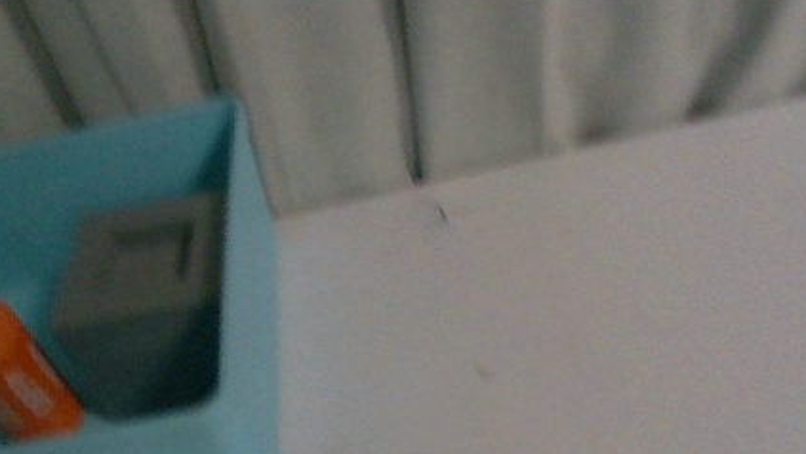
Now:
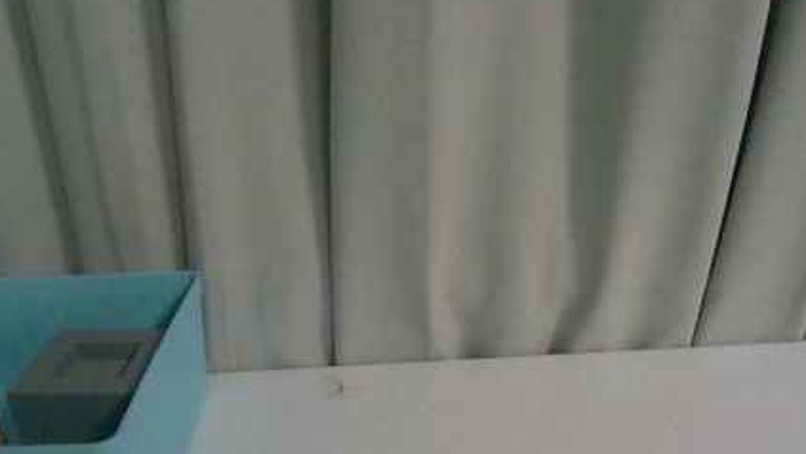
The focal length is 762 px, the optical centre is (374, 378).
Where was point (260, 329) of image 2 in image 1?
[325, 153]
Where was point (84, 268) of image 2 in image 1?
[81, 110]
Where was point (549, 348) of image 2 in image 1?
[693, 104]
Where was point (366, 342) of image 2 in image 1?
[461, 142]
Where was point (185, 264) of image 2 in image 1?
[214, 83]
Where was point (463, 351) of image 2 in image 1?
[583, 131]
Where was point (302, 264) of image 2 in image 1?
[369, 57]
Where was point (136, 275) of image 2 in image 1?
[158, 118]
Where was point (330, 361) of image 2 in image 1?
[416, 173]
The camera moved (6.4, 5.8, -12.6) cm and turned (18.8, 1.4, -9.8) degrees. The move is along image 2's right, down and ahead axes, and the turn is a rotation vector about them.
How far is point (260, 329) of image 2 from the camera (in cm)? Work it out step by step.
Same point in image 1: (325, 153)
Lens distortion: small
Without the rotation = (325, 153) rotated by (-18.8, -1.4, 9.8) degrees = (325, 402)
Parallax in y = 402 - 329 = 73 px
Pixels from centre = 402 - 378 = 24 px
Depth = (focal length * move down - pixels from centre * move ahead) / parallax = (762 * 5.8 - 24 * (-12.6)) / 73 = (4419.6 - (-302.4)) / 73 = 4722 / 73 = 64.7 cm
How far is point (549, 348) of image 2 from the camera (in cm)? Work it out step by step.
Same point in image 1: (693, 104)
Lens distortion: small
Without the rotation = (693, 104) rotated by (-18.8, -1.4, 9.8) degrees = (675, 417)
Parallax in x = 675 - 549 = 126 px
Pixels from centre = 675 - 374 = 301 px
Depth = (focal length * move right - pixels from centre * move ahead) / parallax = (762 * 6.4 - 301 * (-12.6)) / 126 = (4876.8 - (-3792.6)) / 126 = 8669.4 / 126 = 68.8 cm
